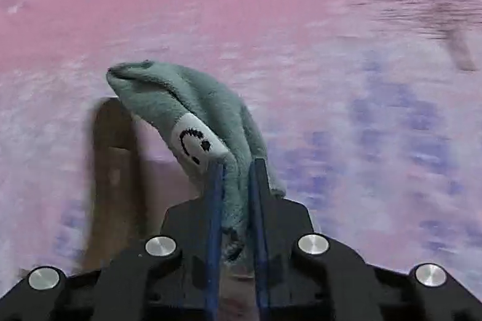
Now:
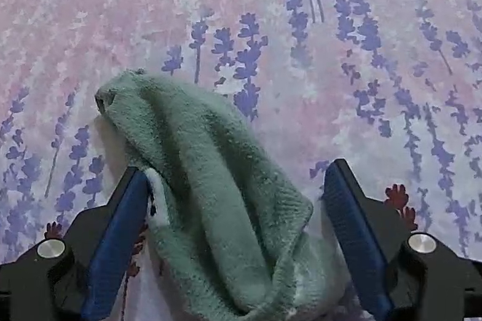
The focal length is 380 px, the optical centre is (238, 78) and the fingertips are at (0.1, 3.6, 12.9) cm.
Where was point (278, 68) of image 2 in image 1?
[353, 199]
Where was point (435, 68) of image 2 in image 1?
out of view
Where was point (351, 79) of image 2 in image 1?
[425, 210]
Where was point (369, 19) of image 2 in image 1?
[441, 137]
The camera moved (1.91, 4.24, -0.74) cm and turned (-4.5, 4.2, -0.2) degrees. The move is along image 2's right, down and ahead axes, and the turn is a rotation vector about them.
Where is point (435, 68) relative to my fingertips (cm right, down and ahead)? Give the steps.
Same point in image 1: out of view, so can't triangulate
Estimated depth ≈ 14.8 cm
Right of the camera ≈ 8.5 cm
Down from the camera ≈ -0.4 cm
From the fingertips = (right, down, depth) − fingertips = (8.5, -0.4, 14.8) − (0.1, 3.6, 12.9) = (8.4, -4.0, 1.9) cm
Between the fingers? no
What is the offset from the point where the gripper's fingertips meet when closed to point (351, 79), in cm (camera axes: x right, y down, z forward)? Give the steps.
Same point in image 1: (425, 210)
Lens distortion: too large to triangulate
Estimated depth ≈ 15.1 cm
Right of the camera = (x − centre x) × depth / focal length = (351 − 238) × 15.1 / 380 = 4.5 cm
Down from the camera = (y − centre y) × depth / focal length = (79 − 78) × 15.1 / 380 = 0.0 cm
From the fingertips = (right, down, depth) − fingertips = (4.5, 0.0, 15.1) − (0.1, 3.6, 12.9) = (4.4, -3.6, 2.2) cm
Between the fingers? no
